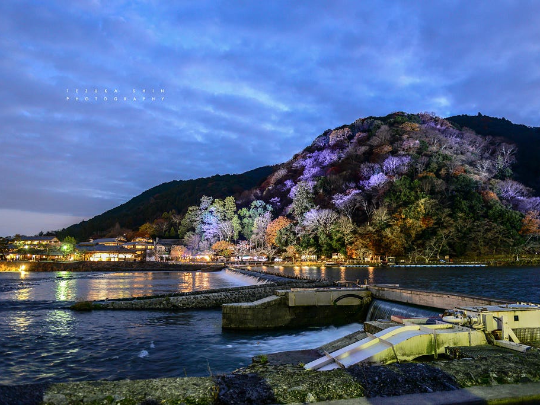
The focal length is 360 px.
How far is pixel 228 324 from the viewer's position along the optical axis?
1649 centimetres

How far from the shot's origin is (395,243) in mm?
69346

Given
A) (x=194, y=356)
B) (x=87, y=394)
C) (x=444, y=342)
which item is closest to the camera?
(x=87, y=394)

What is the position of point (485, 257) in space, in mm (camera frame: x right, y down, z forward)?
(40245, 10342, 66186)

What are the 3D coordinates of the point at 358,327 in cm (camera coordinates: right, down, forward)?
(415, 585, 1664)

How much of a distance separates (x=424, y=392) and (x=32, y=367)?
42.0 feet

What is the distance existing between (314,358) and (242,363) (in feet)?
11.0

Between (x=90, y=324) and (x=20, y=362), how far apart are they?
6.37 meters

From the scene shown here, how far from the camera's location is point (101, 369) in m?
11.6

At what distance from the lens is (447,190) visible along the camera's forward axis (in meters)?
74.3

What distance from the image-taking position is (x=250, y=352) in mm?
13150

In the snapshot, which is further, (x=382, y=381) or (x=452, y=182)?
(x=452, y=182)

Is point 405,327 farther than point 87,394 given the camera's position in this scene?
Yes

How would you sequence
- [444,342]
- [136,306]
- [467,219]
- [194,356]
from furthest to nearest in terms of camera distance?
[467,219], [136,306], [194,356], [444,342]

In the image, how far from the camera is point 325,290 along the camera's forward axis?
57.6ft

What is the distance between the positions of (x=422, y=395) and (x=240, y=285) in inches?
1405

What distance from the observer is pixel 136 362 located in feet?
40.0

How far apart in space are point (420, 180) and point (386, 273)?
1270 inches

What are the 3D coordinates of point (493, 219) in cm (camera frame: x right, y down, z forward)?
(4313, 335, 6830)

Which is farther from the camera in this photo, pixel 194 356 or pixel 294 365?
pixel 194 356

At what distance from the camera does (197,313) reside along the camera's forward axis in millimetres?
21790

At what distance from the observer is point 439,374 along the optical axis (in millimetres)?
4365

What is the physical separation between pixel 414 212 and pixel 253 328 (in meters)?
59.4
